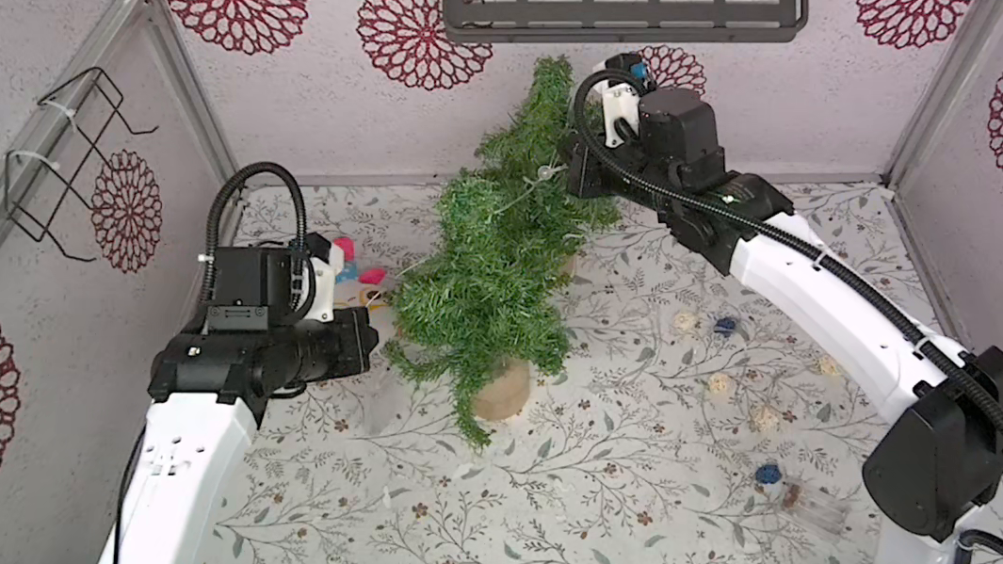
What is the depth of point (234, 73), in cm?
110.4
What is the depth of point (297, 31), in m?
1.05
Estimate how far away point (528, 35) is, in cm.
94.8
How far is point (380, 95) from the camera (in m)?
1.15
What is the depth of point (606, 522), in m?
0.86
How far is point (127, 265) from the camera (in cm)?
97.3
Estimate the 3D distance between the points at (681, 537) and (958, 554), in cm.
35.7
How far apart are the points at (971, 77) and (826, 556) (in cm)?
75.0
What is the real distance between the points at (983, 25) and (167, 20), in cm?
118.4
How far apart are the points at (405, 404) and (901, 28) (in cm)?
92.2
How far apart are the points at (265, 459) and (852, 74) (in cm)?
104.9
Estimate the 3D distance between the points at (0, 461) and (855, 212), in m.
1.24
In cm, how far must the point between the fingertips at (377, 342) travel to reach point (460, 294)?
11.8
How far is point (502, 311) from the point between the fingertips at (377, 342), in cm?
15.9
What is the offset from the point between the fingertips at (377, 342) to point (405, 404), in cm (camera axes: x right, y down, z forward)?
-0.2, 11.0, 17.9
